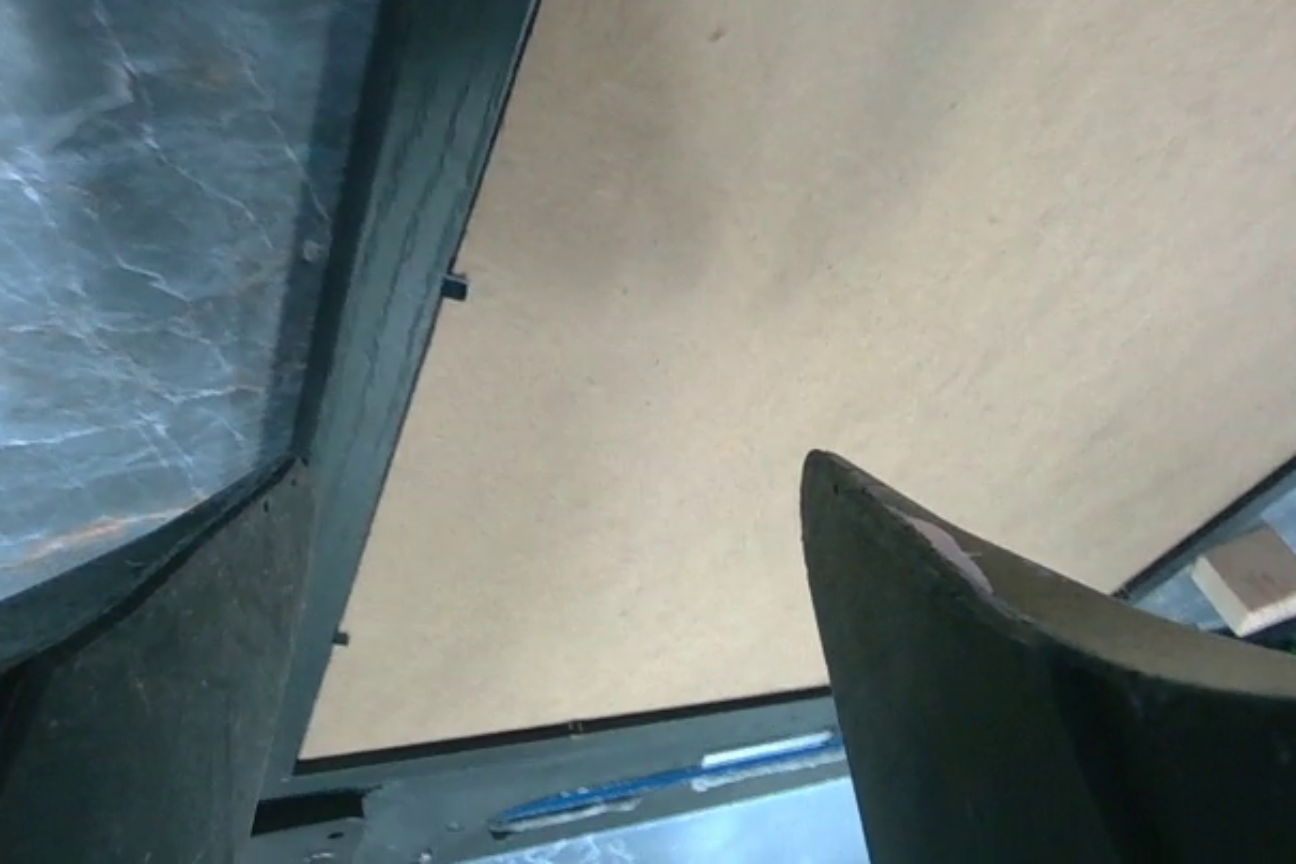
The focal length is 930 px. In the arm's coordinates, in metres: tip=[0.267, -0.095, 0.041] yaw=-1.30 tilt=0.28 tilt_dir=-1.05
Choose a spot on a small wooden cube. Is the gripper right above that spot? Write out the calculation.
Small wooden cube: pixel (1260, 584)
Where the gripper would land: (512, 345)
Error right in the image ≈ 0.306 m
Error up in the image ≈ -0.220 m
Image right, in the arm's axes = (cos(yaw), sin(yaw)) = (cos(-1.30), sin(-1.30)) = (0.267, -0.964)
Image up, in the arm's axes = (-sin(yaw), cos(yaw)) = (0.964, 0.267)
Move = error right × image right + error up × image up = 0.306 × (0.267, -0.964) + (-0.220) × (0.964, 0.267) = (-0.130, -0.354) m
Goal = tip + move = (0.267, -0.095) + (-0.130, -0.354) = (0.137, -0.449) m
Length of the move = √((-0.130)² + (-0.354)²) = 0.377 m
Lined up (within 0.02 m)? 0.377 ≥ 0.02, so no
